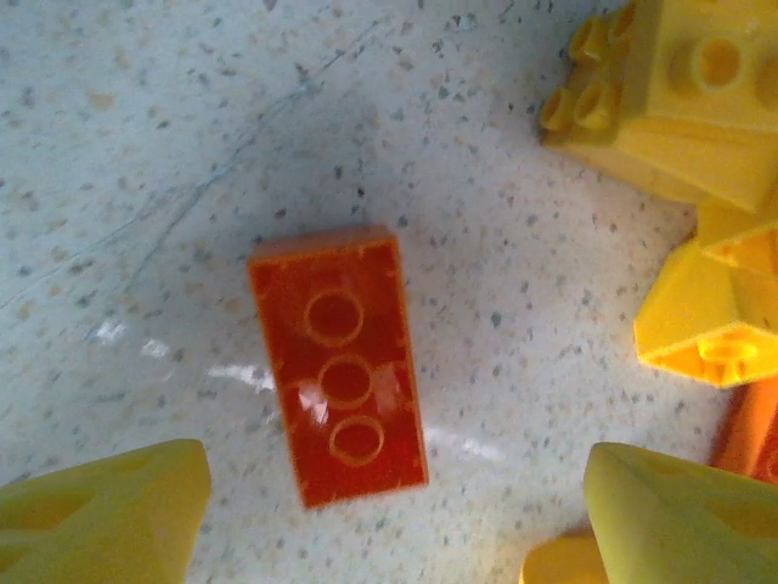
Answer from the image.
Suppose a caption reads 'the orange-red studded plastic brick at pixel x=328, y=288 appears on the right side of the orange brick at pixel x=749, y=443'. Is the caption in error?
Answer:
Yes.
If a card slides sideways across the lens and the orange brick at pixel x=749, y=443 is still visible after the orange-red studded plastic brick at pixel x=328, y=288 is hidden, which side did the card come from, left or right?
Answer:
Left.
